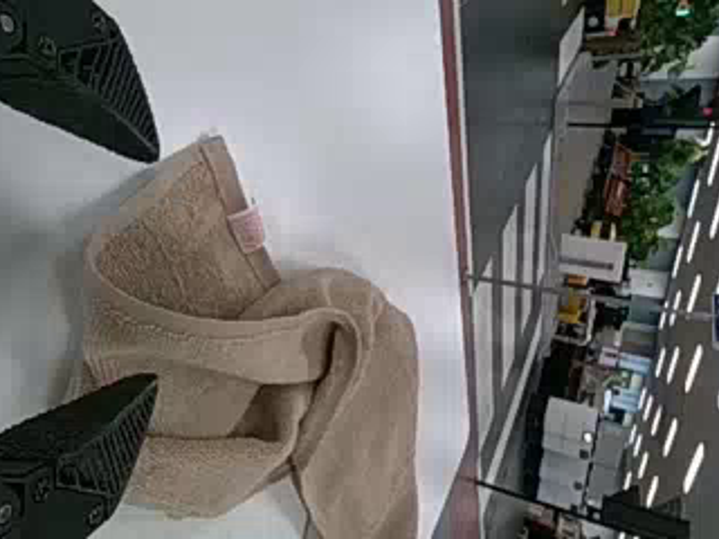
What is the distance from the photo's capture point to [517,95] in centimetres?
442.2

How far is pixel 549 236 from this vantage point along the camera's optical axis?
23.996 feet

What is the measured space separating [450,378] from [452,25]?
255.7 cm

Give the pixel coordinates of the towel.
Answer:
(239, 371)

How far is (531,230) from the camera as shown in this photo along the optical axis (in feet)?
19.707

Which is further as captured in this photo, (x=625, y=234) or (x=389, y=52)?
(x=625, y=234)

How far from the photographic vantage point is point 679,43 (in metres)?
7.359

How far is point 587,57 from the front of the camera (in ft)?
24.649

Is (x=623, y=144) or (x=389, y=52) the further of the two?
(x=623, y=144)

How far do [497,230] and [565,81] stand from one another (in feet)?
10.594

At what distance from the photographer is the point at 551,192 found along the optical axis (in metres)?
6.799

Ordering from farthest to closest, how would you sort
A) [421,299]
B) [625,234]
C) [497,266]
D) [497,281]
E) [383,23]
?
1. [625,234]
2. [497,266]
3. [497,281]
4. [421,299]
5. [383,23]

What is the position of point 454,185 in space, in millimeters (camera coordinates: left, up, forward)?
(-627, 556, 3232)

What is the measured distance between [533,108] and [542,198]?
1.539 metres

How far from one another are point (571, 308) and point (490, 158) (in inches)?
231.70

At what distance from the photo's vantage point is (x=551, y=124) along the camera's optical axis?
20.610 feet

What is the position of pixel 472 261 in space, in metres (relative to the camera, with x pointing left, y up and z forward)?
(-0.903, 0.063, 3.926)

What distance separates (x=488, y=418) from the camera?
17.877 ft
